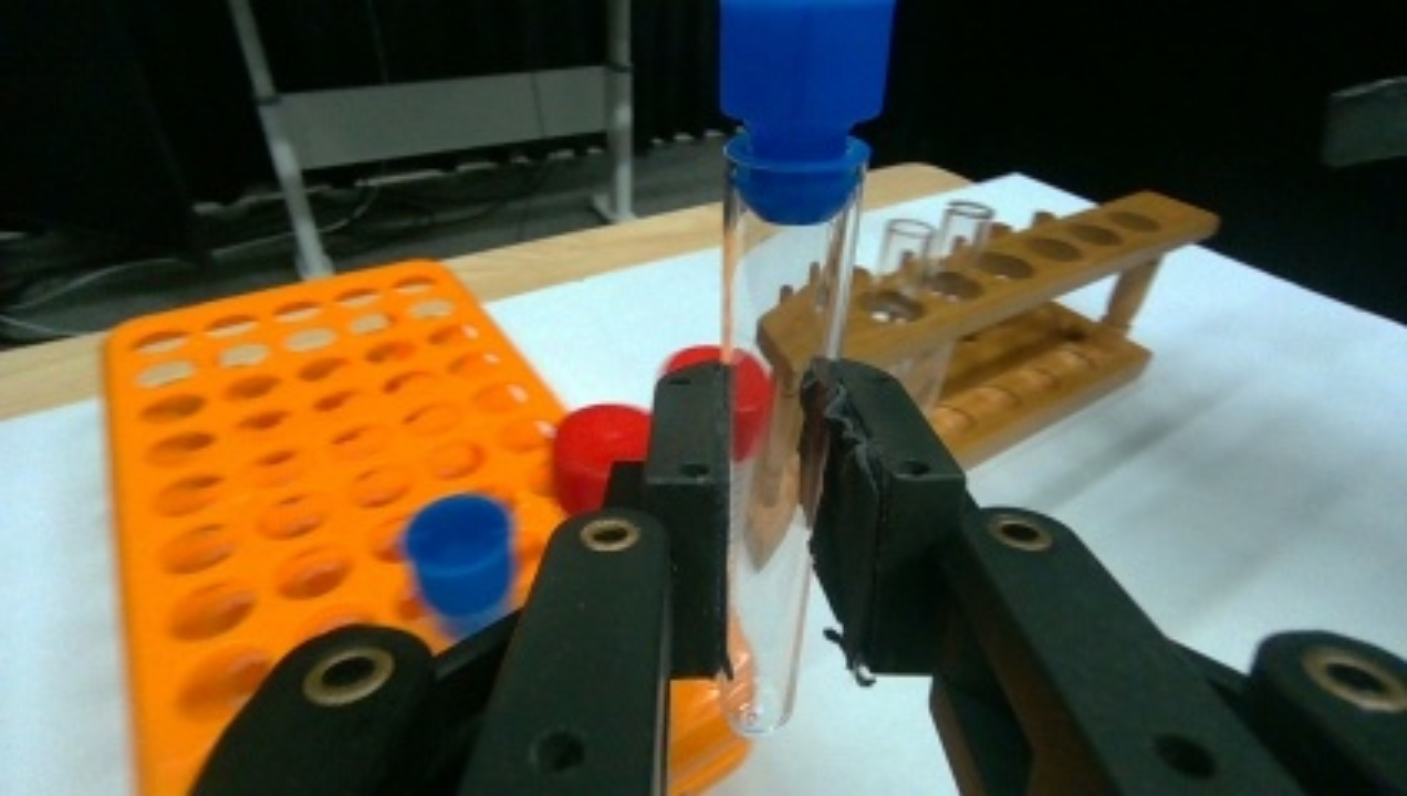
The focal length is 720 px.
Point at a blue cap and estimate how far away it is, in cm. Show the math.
Pixel: (456, 535)
Endpoints: (413, 565), (509, 565)
Span in the image = 509 − 413 = 96 px
Real span ≈ 1.4 cm
Distance = focal length × real span / span in the image = 720 × 1.4 / 96 = 10.5 cm
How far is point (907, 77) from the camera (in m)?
1.309
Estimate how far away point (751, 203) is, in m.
0.063
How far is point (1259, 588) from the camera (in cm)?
25.9
